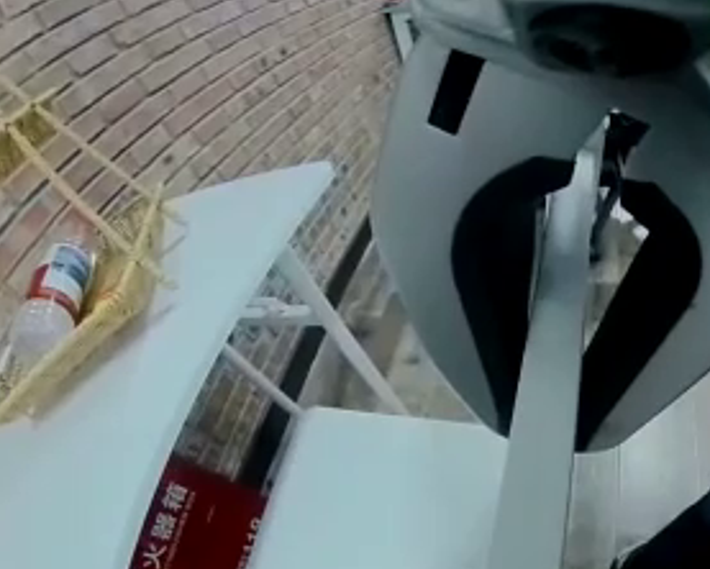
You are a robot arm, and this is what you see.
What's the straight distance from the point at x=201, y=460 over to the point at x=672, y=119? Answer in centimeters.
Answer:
Around 109.8 cm
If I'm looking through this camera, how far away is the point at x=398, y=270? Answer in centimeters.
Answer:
Around 11.8 cm
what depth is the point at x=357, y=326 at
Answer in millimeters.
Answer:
Around 1384 mm
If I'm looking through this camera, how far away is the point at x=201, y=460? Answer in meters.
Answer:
Around 0.948 m
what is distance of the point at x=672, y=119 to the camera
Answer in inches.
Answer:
Around 2.4 in
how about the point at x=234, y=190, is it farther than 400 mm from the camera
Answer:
Yes
